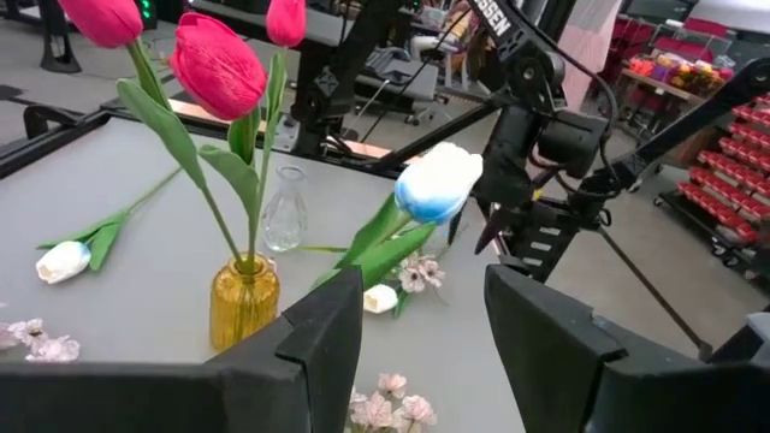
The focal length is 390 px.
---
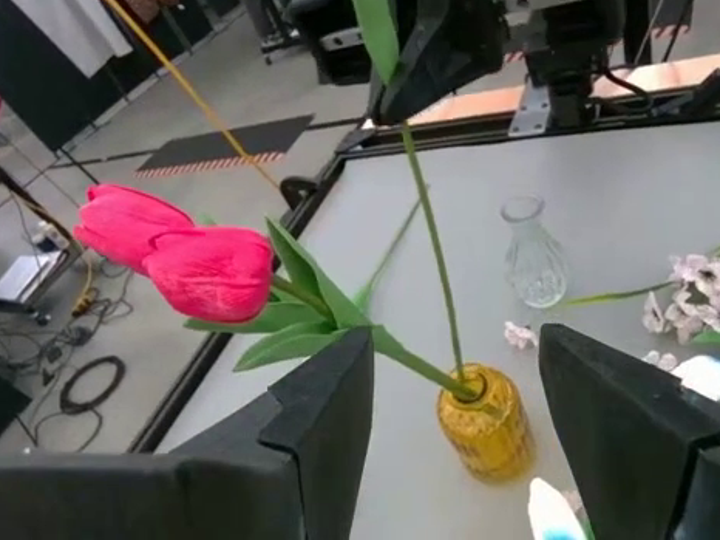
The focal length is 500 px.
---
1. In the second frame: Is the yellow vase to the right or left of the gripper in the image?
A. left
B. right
B. right
